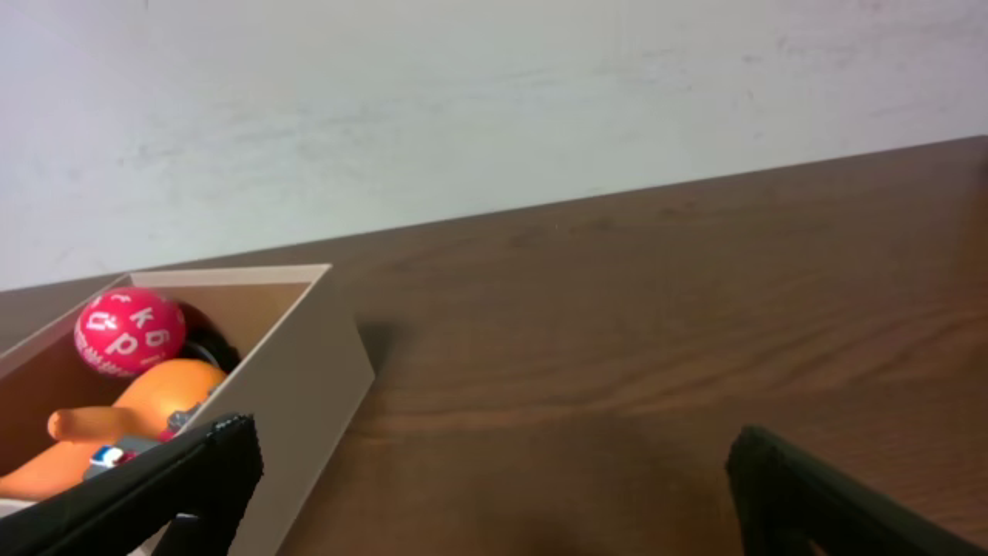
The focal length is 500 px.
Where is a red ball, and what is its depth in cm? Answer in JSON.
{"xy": [131, 322], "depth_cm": 33.9}
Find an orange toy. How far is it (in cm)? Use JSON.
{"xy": [173, 386], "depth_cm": 32.3}
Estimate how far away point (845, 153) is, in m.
0.59
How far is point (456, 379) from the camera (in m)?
0.37
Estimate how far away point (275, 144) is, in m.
0.58
